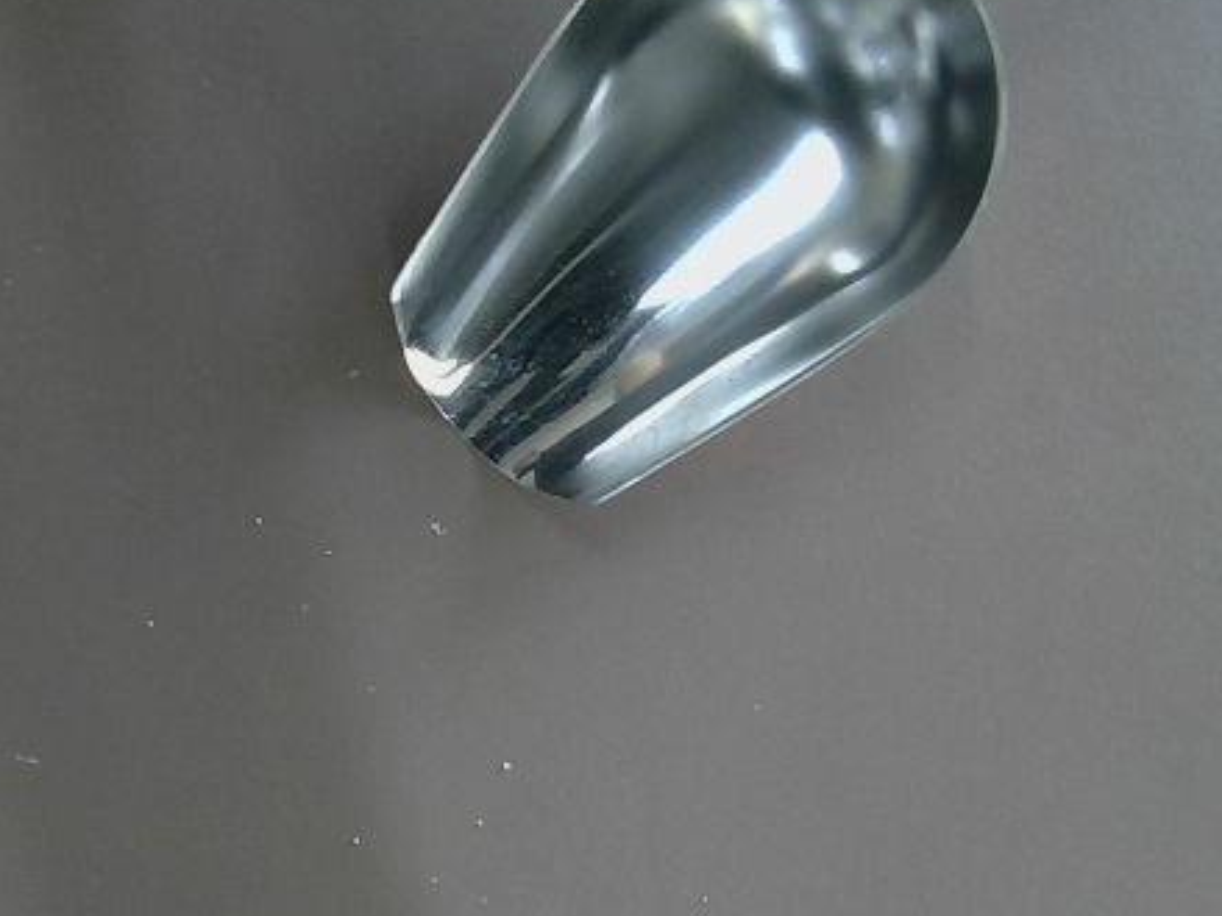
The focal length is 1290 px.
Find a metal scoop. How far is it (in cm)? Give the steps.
Location: (719, 179)
Opposite edges: (569, 15), (935, 268)
Size in the image = √((935 - 569)² + (268 - 15)²) = 445 px
True size ≈ 9.6 cm
Distance from the camera = focal length · true size / size in the image = 1290 · 9.6 / 445 = 27.8 cm
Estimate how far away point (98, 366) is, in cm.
31.4
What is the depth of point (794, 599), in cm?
32.0
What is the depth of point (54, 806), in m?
0.32
